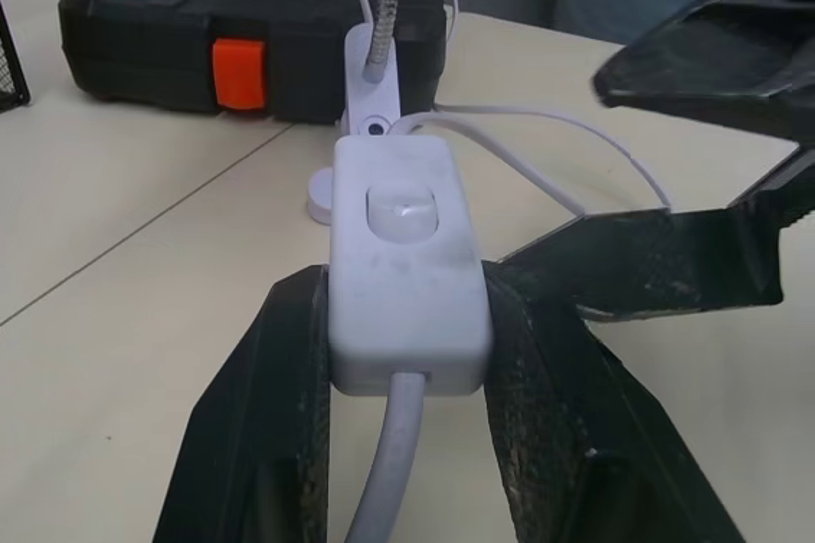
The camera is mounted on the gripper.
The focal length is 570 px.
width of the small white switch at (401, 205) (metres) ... 0.011
